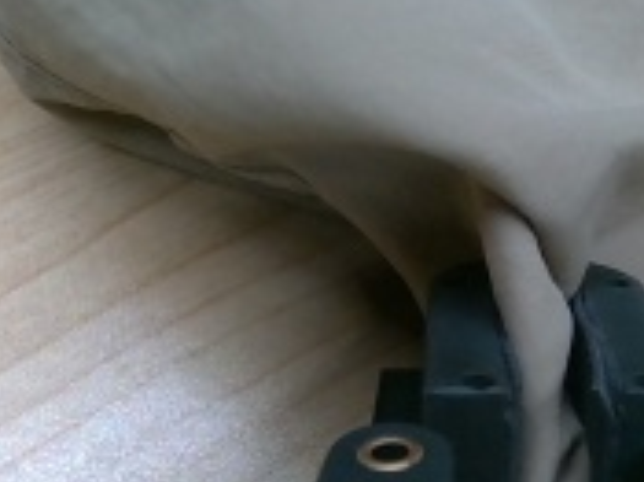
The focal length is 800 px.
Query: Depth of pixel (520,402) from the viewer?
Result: 81 mm.
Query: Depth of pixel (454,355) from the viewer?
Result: 82 mm.
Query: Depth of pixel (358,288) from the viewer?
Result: 131 mm.
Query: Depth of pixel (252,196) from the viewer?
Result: 138 mm.
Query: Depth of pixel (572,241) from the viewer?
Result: 97 mm.
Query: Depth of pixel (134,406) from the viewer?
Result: 124 mm.
